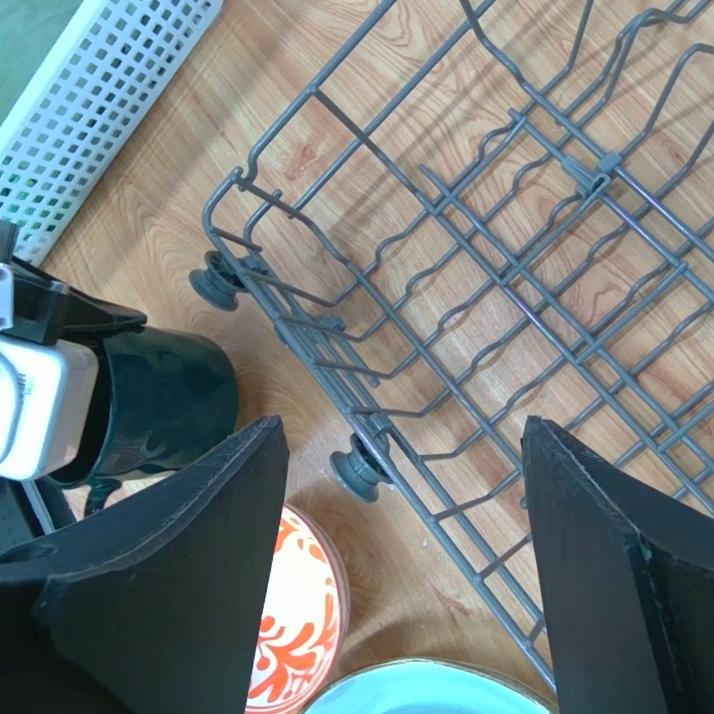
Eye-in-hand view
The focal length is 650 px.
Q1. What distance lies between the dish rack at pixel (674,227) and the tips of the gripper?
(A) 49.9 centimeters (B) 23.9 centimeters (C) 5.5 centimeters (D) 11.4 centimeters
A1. B

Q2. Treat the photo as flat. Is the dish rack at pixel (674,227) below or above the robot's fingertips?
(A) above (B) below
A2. A

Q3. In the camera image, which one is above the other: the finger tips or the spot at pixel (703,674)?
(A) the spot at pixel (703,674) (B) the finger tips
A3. B

